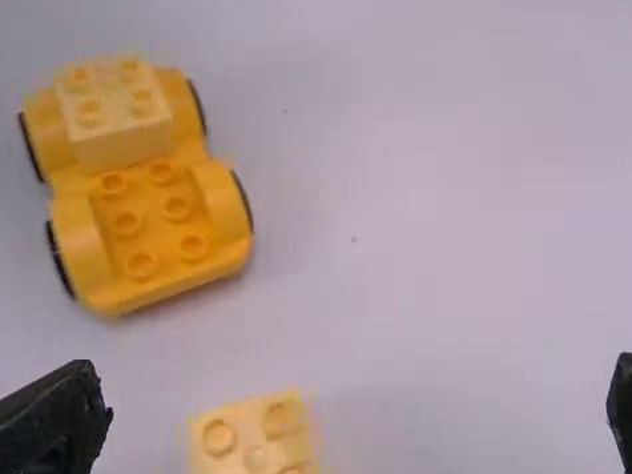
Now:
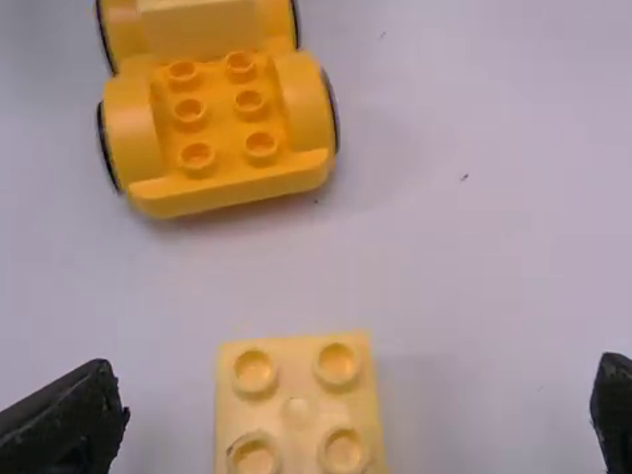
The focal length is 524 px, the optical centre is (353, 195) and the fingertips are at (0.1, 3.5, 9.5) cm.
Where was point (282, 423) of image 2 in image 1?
[245, 469]
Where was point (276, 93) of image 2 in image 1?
[197, 197]
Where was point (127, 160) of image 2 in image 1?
[82, 274]
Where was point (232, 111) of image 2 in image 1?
[162, 217]
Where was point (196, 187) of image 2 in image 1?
[144, 288]
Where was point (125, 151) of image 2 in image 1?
[80, 267]
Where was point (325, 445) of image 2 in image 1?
out of view
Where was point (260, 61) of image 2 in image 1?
[178, 167]
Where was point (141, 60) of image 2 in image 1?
[71, 173]
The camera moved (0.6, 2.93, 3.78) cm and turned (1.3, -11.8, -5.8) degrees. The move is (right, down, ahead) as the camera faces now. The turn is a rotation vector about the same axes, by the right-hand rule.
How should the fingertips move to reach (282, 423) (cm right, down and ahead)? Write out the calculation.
Match in image 1: (245, 469)
Lens distortion: too large to triangulate
Depth by eye ≈ 9.6 cm
Right of the camera = (x − centre x) × depth / focal length = (282 − 353) × 9.6 / 524 = -1.3 cm
Down from the camera = (y − centre y) × depth / focal length = (423 − 195) × 9.6 / 524 = 4.2 cm
From the fingertips = (right, down, depth) − fingertips = (-1.3, 4.2, 9.6) − (0.1, 3.5, 9.5) = (-1.4, 0.7, 0.1) cm
Would the fingertips close on that exact spot? yes
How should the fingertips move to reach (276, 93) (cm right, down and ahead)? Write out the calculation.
Match in image 1: (197, 197)
Lens distortion: small
With the camera's turn undone = (197, 197) rotated by (-1.3, 11.8, 5.8) degrees = (309, 199)
Parallax in y = 199 − 93 = 106 px
Pixels from centre = 199 − 195 = 4 px
Depth = (focal length × move down − pixels from centre × move ahead) / parallax = (524 × 2.93 − 4 × 3.78) / 106 = (1535.32 − 15.12) / 106 = 1520.2 / 106 = 14.3 cm
Right of the camera = (x − centre x) × depth / focal length = (276 − 353) × 14.3 / 524 = -2.1 cm
Down from the camera = (y − centre y) × depth / focal length = (93 − 195) × 14.3 / 524 = -2.8 cm
From the fingertips = (right, down, depth) − fingertips = (-2.1, -2.8, 14.3) − (0.1, 3.5, 9.5) = (-2.2, -6.3, 4.8) cm
Would the fingertips close on that exact spot? no
